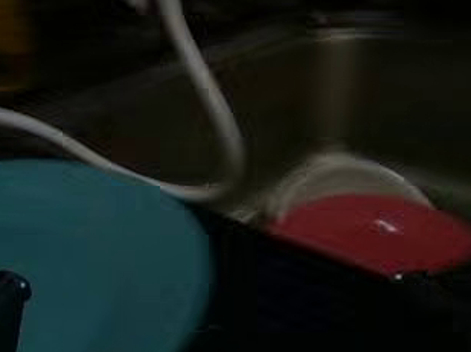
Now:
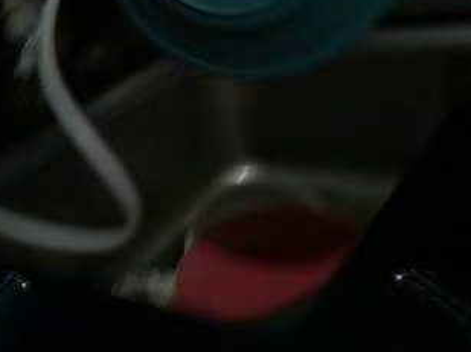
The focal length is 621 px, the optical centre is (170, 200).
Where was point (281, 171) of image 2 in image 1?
[381, 163]
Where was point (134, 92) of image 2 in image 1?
[242, 48]
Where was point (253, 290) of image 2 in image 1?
hidden
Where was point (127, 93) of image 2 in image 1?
[234, 48]
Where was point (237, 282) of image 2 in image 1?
hidden
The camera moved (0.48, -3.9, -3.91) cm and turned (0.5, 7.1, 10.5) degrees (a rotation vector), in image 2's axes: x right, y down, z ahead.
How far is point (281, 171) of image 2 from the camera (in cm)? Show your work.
Same point in image 1: (381, 163)
Lens distortion: small
Corrected for the turn = (381, 163) rotated by (-0.5, -7.1, -10.5) degrees = (289, 140)
Disparity in y = 140 − 171 = -31 px
Pixels from centre = 140 − 200 = -60 px
Depth = (focal length × move down − pixels from centre × move ahead) / disparity = (621 × (-3.9) − (-60) × (-3.91)) / (-31) = (-2421.9 − 234.6) / (-31) = -2656.5 / (-31) = 85.7 cm
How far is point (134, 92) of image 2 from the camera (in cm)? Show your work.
Same point in image 1: (242, 48)
Lens distortion: small
Corrected for the turn = (242, 48) rotated by (-0.5, -7.1, -10.5) degrees = (137, 51)
Disparity in y = 51 − 92 = -41 px
Pixels from centre = 51 − 200 = -149 px
Depth = (focal length × move down − pixels from centre × move ahead) / disparity = (621 × (-3.9) − (-149) × (-3.91)) / (-41) = (-2421.9 − 582.59) / (-41) = -3004.49 / (-41) = 73.3 cm
